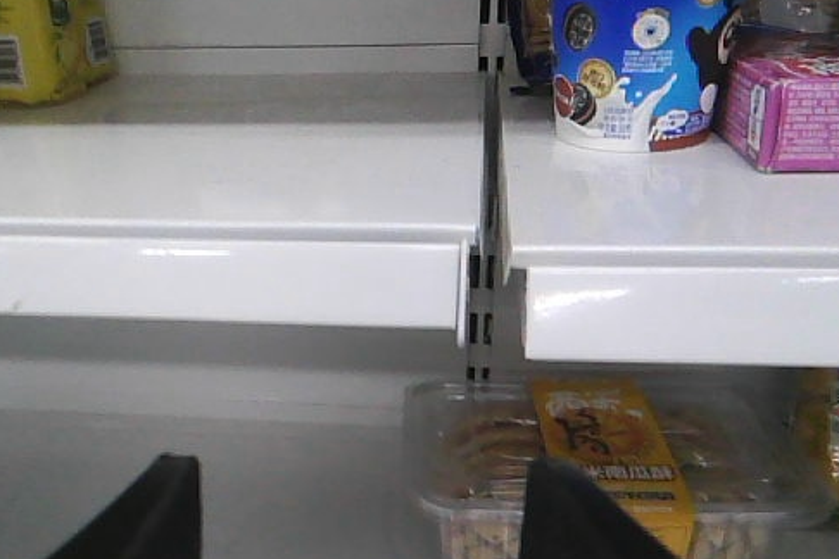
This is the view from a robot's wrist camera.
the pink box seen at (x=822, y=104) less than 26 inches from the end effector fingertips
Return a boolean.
true
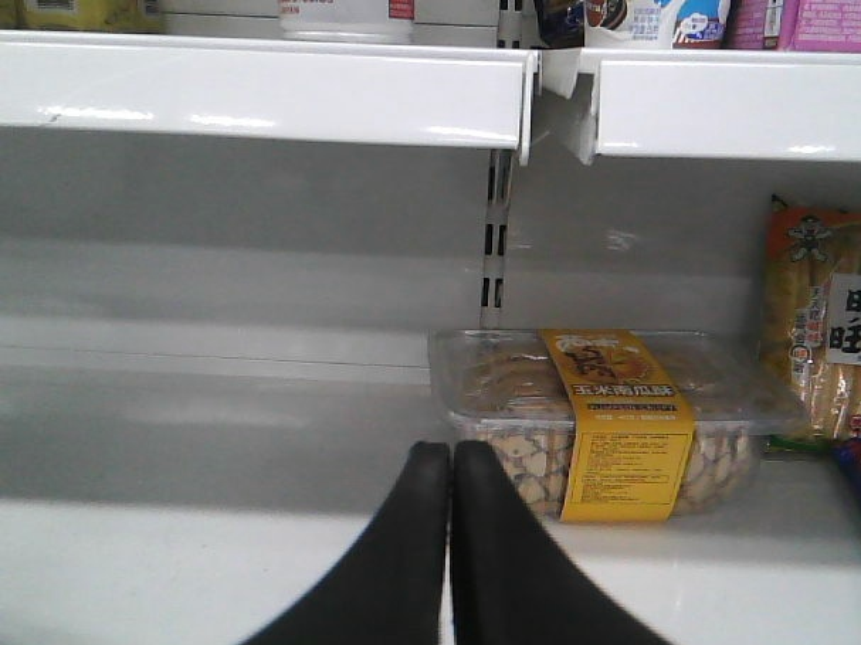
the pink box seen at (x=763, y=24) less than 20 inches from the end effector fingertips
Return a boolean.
true
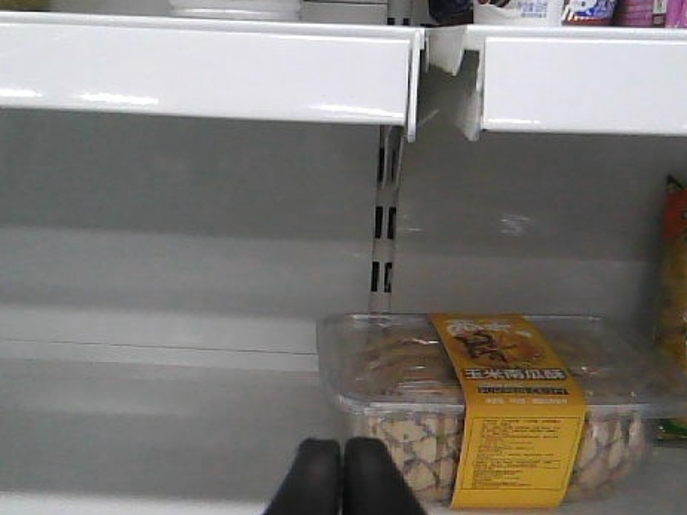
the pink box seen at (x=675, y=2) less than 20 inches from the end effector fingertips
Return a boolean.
true
